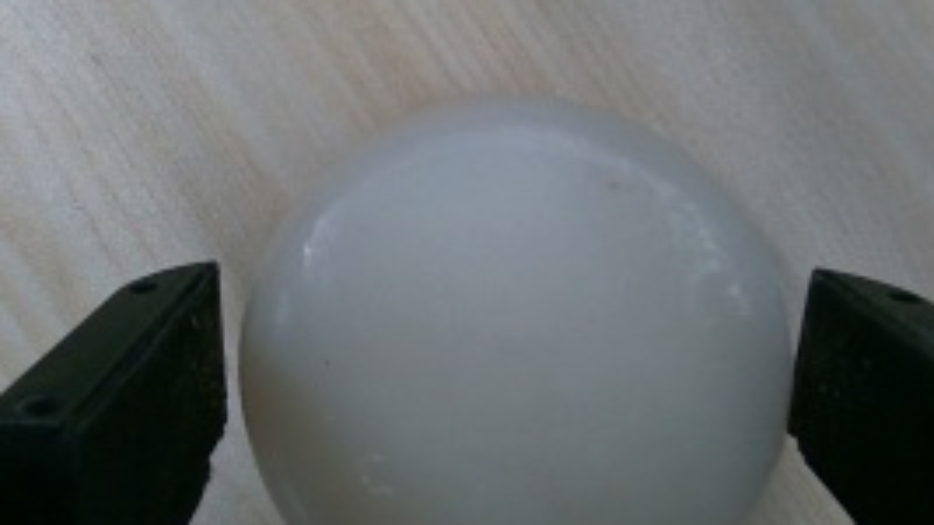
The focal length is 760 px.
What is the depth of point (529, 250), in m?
0.074
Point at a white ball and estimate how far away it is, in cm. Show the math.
Position in the image: (512, 362)
Edge pixels: (243, 371), (788, 371)
Span in the image = 788 − 243 = 545 px
Real span ≈ 5.7 cm
Depth = focal length × real span ÷ span in the image = 760 × 5.7 ÷ 545 = 7.9 cm
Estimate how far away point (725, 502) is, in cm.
7.8
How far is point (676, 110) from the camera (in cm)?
11.7
